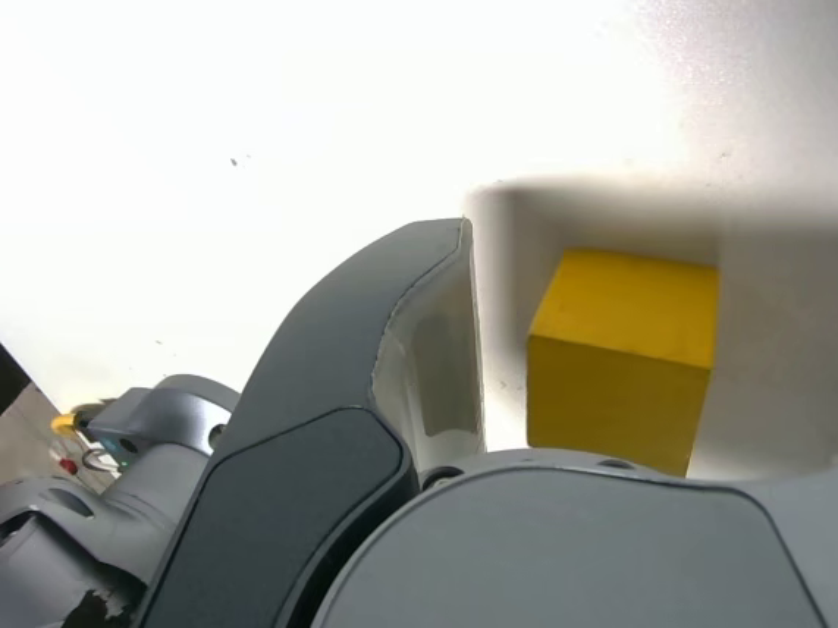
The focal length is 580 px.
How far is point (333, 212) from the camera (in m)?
0.187
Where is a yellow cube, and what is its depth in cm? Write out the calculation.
Location: (621, 338)
Edge pixels: (528, 337), (710, 374)
Size in pixels = √((710 - 528)² + (374 - 337)²) = 186 px
Real size ≈ 3.9 cm
Distance = focal length × real size / size in pixels = 580 × 3.9 / 186 = 12.2 cm
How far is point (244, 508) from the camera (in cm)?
6.5
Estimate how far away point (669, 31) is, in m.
0.122
